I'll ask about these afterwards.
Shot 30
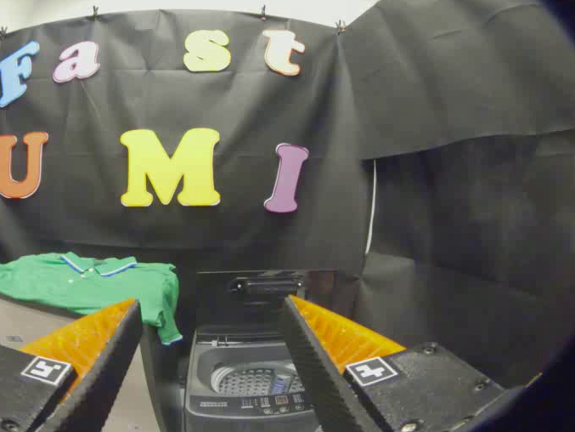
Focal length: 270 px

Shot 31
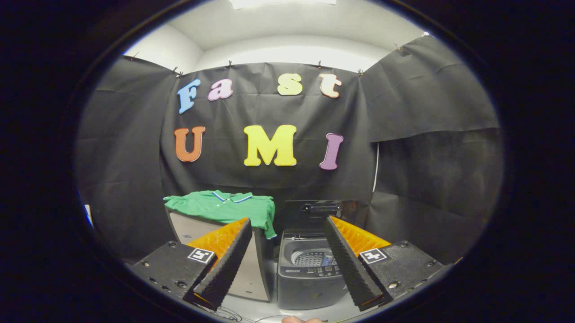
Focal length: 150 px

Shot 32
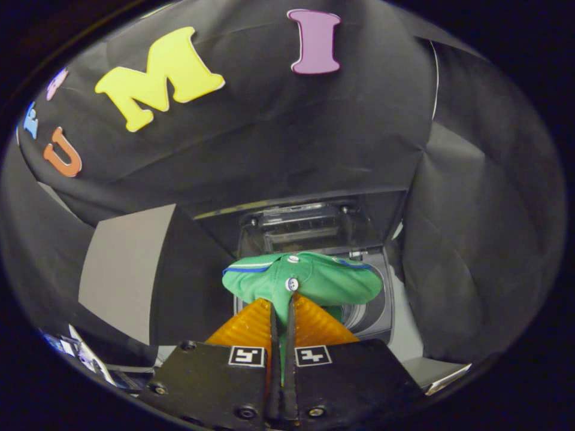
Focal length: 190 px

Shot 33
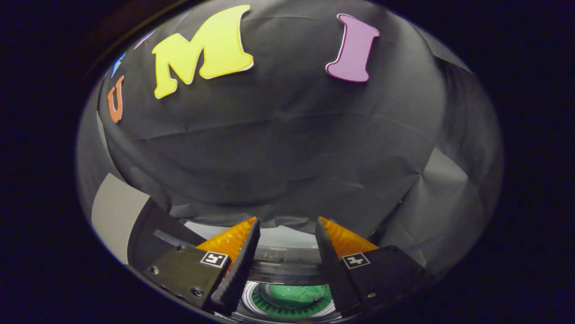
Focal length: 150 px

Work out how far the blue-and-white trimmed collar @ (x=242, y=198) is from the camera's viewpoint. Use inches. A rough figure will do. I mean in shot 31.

21 inches

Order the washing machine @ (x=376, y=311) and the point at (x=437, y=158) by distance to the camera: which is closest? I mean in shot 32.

the washing machine @ (x=376, y=311)

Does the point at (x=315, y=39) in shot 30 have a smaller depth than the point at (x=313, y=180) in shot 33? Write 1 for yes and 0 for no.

0

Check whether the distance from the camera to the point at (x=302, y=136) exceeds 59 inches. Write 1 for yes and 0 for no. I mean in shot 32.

0

